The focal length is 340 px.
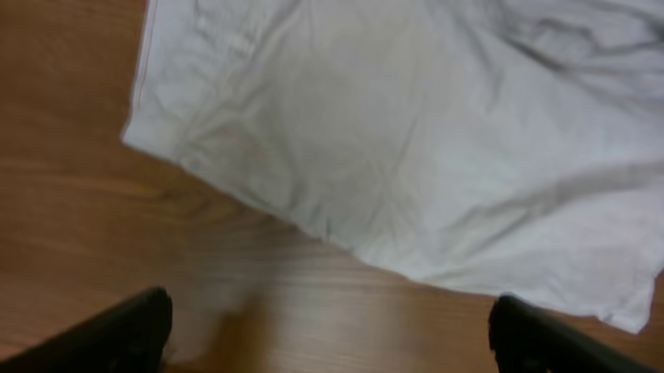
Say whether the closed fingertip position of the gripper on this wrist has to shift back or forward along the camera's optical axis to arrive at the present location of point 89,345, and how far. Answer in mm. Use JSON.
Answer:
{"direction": "back", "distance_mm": 31}

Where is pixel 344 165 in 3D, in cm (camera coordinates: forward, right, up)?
(30.3, 1.1, 2.0)

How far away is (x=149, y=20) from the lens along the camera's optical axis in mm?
274

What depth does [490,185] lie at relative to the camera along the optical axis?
30.9 centimetres

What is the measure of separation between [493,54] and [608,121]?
12.4 cm

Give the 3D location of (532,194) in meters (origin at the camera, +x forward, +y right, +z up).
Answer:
(0.312, 0.186, -0.006)

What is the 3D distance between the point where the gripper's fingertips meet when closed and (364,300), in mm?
254

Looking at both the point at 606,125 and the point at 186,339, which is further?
the point at 186,339

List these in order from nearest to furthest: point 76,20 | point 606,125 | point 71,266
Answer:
point 76,20
point 606,125
point 71,266

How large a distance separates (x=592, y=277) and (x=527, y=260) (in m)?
0.071

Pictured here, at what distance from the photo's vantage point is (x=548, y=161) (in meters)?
0.305

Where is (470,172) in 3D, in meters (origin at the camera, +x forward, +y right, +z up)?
(0.306, 0.125, 0.014)

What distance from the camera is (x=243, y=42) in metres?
0.279

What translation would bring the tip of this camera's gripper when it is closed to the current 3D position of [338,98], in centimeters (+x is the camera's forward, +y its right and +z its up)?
(19.5, 0.6, 11.0)

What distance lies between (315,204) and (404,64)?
144mm

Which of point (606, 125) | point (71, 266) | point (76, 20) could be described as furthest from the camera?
point (71, 266)

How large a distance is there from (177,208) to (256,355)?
172 millimetres

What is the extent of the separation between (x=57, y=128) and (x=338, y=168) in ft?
0.818

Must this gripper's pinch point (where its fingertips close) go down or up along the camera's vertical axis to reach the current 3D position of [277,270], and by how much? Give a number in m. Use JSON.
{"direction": "down", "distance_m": 0.047}

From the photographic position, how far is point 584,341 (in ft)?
0.218

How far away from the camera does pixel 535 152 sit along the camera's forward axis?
0.303 metres

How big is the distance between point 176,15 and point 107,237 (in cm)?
21.2

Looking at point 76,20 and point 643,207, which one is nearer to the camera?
point 76,20

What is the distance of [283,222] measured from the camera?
0.314 m

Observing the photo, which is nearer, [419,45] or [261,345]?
[419,45]

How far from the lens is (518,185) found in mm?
310

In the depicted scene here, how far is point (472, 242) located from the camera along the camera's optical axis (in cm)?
32.1
